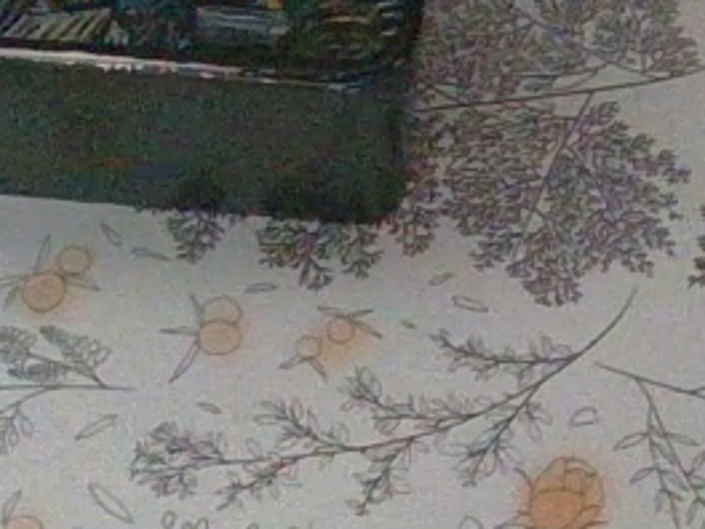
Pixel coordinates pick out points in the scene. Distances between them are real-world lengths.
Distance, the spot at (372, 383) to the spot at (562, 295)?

approx. 5.3 cm

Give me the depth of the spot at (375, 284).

approx. 26.7 cm

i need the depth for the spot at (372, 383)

approx. 26.0 cm

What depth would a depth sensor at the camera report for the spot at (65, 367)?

approx. 26.5 cm

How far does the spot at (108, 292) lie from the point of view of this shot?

approx. 27.0 cm

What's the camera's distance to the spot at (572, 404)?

approx. 25.6 cm

